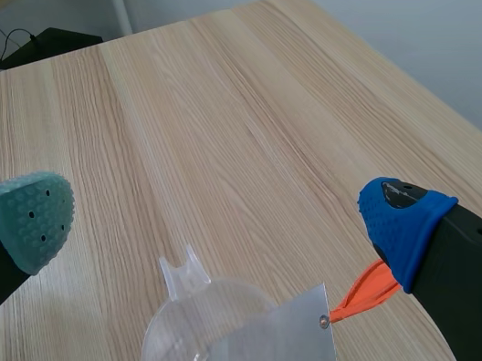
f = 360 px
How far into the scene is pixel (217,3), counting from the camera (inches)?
38.2 inches or so.
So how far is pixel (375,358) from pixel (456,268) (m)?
I get 0.257 meters.
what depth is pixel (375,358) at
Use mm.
291 millimeters, roughly.
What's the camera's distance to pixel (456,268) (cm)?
That's 7.7 centimeters.
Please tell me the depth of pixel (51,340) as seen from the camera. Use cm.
Estimated at 31.7 centimeters.
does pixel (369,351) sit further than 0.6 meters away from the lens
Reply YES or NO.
NO.
